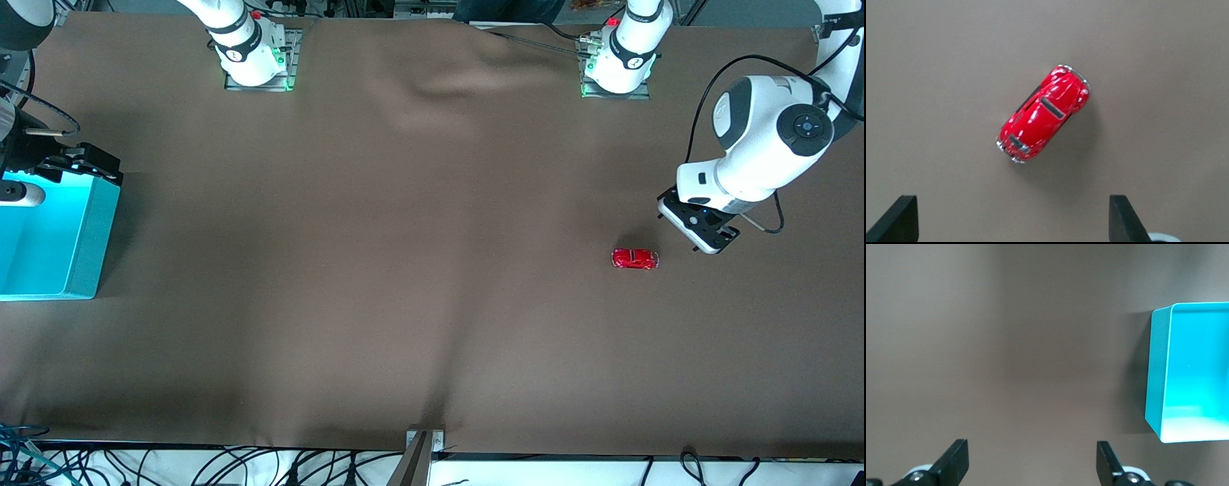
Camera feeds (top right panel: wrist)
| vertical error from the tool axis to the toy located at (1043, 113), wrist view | up by 21 mm |
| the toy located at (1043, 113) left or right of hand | right |
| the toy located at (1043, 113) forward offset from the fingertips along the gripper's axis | 126 mm |
